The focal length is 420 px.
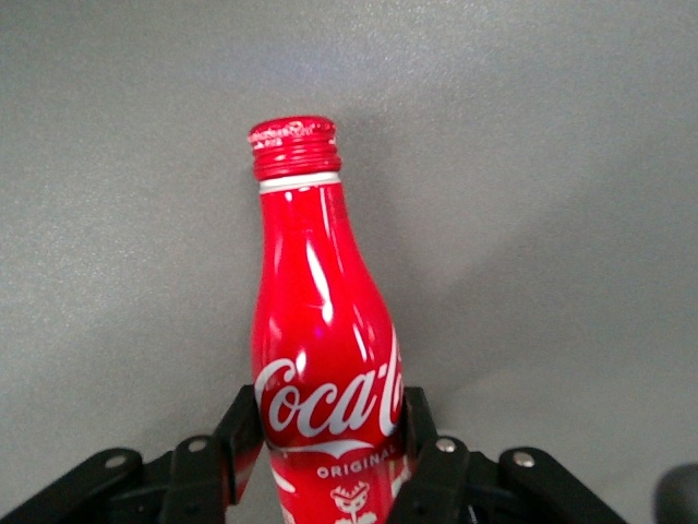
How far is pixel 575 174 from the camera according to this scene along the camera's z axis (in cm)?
17.1

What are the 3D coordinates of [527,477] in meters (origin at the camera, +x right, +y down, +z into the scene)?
(0.038, 0.047, 0.092)

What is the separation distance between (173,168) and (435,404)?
145mm

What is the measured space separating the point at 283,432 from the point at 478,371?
0.092 metres

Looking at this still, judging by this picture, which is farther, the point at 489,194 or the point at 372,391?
the point at 489,194

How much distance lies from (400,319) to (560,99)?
0.109m

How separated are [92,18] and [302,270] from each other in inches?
4.86

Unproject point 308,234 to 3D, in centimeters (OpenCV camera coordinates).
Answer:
(-1.4, -0.9, 12.7)

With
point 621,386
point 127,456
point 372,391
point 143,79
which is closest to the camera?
point 127,456

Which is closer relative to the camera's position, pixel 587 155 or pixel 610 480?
pixel 587 155

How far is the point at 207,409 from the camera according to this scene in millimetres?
176

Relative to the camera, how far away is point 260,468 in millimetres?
181

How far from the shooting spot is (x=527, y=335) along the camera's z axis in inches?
7.12

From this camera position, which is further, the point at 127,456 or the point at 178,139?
the point at 178,139

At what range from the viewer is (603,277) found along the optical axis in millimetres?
179

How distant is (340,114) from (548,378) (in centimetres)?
14.3

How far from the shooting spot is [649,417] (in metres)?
0.191

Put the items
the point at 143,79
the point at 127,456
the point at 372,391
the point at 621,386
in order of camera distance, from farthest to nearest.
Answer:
1. the point at 621,386
2. the point at 143,79
3. the point at 372,391
4. the point at 127,456

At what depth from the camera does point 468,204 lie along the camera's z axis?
0.171 metres

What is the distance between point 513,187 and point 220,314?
0.130m

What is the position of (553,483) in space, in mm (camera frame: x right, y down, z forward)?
(43, 48, 90)

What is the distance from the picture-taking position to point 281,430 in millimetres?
130

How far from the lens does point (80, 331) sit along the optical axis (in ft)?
0.550
